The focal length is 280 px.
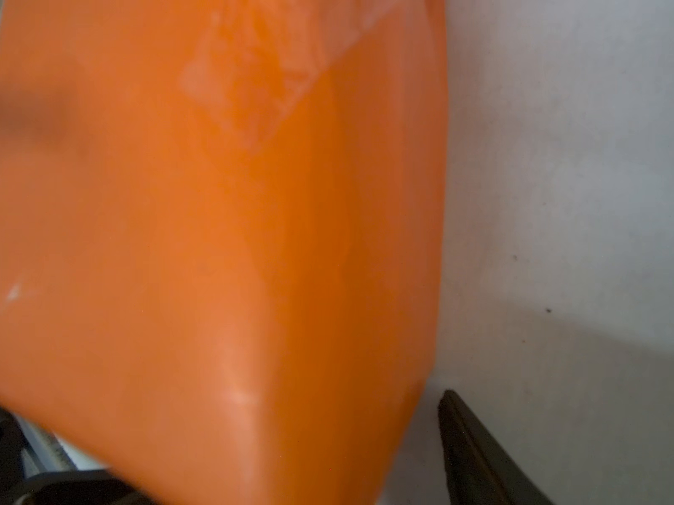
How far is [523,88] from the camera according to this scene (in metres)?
0.09

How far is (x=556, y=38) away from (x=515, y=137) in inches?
1.26

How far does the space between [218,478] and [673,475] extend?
0.12 metres

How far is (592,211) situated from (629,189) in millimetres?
10

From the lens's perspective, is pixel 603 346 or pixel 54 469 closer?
pixel 603 346

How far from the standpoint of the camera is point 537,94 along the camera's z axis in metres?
0.09

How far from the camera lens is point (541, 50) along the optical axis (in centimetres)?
9.0

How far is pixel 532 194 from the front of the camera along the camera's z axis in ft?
0.29

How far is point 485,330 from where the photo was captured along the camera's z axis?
95 millimetres

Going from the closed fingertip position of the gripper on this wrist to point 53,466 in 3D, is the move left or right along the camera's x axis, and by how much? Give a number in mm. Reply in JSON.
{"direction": "left", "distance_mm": 208}

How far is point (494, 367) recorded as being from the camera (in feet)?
0.30

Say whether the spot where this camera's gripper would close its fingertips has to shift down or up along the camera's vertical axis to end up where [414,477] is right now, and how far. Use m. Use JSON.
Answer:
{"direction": "down", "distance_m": 0.027}

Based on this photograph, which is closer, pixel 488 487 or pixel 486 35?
pixel 488 487

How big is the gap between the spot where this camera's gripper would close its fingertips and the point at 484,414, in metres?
0.04

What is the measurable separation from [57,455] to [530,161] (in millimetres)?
335

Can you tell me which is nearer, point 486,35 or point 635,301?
point 635,301

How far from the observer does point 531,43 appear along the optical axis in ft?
0.30

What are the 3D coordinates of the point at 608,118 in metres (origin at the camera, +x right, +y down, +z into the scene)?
(0.082, -0.038, 0.080)

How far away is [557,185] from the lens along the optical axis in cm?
8.6

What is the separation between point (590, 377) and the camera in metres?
0.08

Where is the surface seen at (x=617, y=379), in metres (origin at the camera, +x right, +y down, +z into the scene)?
(0.081, 0.035, 0.078)

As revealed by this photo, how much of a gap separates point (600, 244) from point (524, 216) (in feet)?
0.07

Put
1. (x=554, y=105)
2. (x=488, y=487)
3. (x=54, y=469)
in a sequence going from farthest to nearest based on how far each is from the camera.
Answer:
(x=54, y=469)
(x=554, y=105)
(x=488, y=487)

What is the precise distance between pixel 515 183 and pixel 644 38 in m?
0.05

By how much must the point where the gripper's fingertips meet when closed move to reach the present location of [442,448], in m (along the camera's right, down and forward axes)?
(0.031, 0.015, 0.002)

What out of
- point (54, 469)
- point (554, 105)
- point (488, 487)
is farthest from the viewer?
point (54, 469)

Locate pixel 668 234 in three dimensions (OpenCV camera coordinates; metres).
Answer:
(0.093, -0.005, 0.074)
